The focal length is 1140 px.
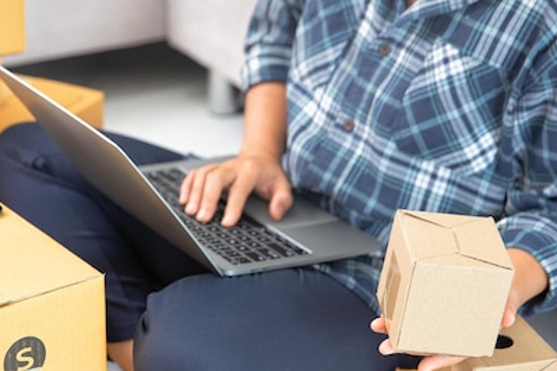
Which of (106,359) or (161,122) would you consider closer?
(106,359)

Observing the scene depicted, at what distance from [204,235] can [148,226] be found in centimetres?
10

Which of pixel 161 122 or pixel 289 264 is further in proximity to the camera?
pixel 161 122

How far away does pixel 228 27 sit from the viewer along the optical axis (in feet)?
6.43

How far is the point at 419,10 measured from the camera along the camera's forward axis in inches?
45.8

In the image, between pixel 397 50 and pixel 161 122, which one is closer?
pixel 397 50

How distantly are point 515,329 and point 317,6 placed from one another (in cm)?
44

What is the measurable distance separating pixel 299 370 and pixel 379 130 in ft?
0.90

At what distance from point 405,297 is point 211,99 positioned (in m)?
1.23

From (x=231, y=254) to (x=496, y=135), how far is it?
0.98 feet

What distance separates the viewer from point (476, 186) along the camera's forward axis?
118cm

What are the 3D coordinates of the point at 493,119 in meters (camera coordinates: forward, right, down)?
(1.17, 0.22, -0.07)

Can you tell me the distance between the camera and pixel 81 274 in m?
1.07

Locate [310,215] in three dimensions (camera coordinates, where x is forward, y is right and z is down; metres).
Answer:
(1.26, 0.04, 0.03)

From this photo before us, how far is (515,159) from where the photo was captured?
1.16 meters

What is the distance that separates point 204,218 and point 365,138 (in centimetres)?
19

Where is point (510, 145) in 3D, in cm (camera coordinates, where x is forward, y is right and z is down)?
(115, 23, -4)

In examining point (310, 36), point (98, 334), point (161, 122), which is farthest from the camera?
point (161, 122)

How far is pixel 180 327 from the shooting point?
111 cm

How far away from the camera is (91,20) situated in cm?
204

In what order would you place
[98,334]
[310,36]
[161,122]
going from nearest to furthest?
[98,334]
[310,36]
[161,122]

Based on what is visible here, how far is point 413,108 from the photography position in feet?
3.88

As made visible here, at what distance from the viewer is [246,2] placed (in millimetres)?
1893
